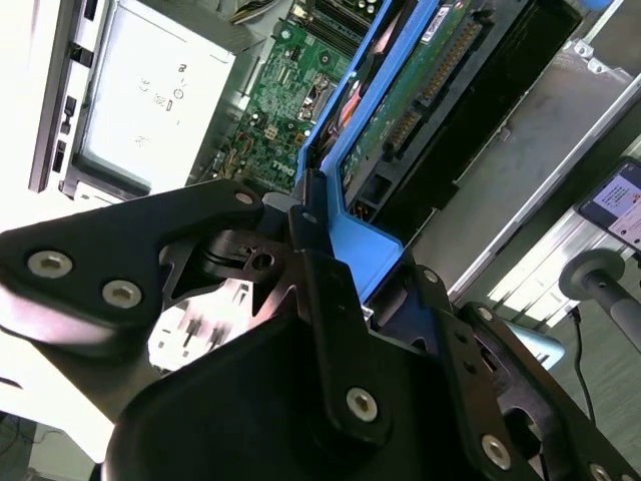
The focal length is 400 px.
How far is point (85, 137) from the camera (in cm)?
28.4
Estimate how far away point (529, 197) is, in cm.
29.7
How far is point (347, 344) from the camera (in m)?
0.08
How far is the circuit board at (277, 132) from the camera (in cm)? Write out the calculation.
True span ≈ 16.4 cm
Edge pixels: (257, 184), (315, 38)
Apparent span = sqrt((315 - 257)^2 + (184 - 38)^2) = 157 px
Distance = focal length * true span / apparent span = 400 * 16.4 / 157 = 41.8 cm
